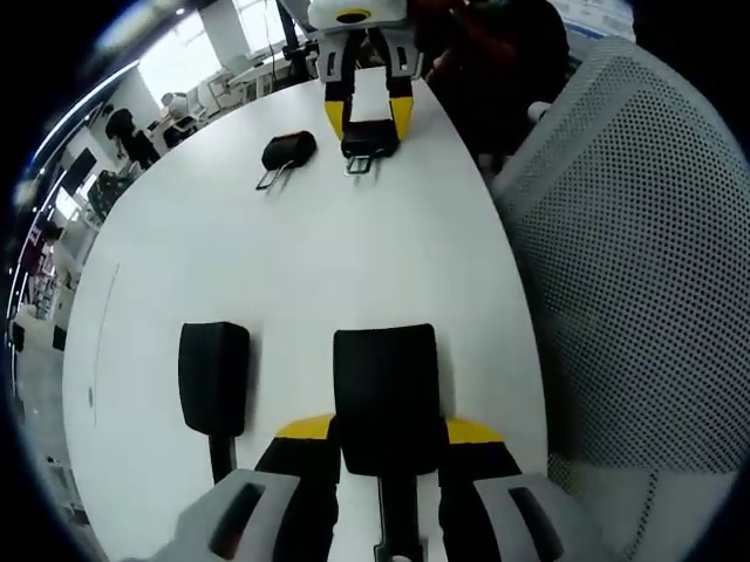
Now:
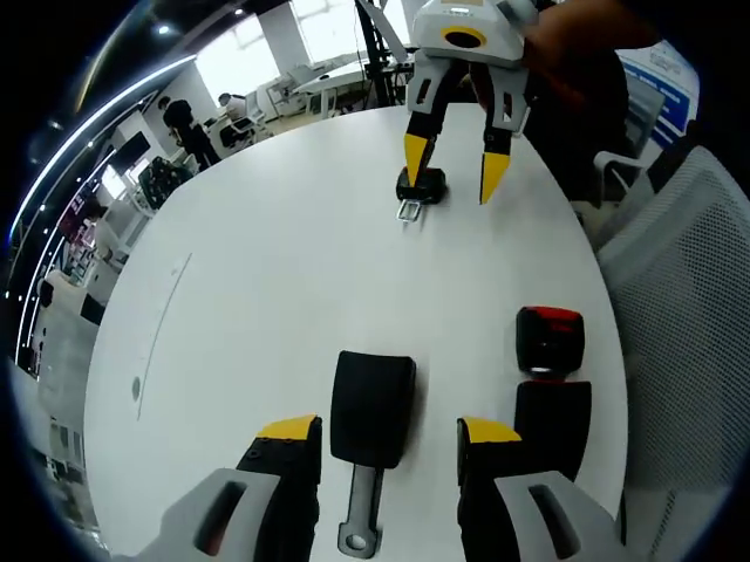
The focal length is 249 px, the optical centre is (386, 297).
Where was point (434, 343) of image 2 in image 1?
[272, 308]
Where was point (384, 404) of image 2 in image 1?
[209, 372]
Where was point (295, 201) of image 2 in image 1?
[191, 193]
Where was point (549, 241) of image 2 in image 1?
[422, 180]
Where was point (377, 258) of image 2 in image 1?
[238, 231]
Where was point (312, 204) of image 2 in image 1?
[202, 193]
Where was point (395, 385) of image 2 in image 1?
[215, 353]
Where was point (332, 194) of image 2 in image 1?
[218, 180]
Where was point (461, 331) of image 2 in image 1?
[298, 292]
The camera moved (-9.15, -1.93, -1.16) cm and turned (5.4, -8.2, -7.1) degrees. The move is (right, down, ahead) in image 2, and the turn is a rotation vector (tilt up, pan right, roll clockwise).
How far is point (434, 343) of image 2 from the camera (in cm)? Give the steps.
Same point in image 1: (272, 308)
Lens distortion: too large to triangulate
Estimated depth ~ 17.8 cm
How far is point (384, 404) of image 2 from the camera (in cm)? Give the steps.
Same point in image 1: (209, 372)
Lens distortion: too large to triangulate
Estimated depth ~ 13.6 cm
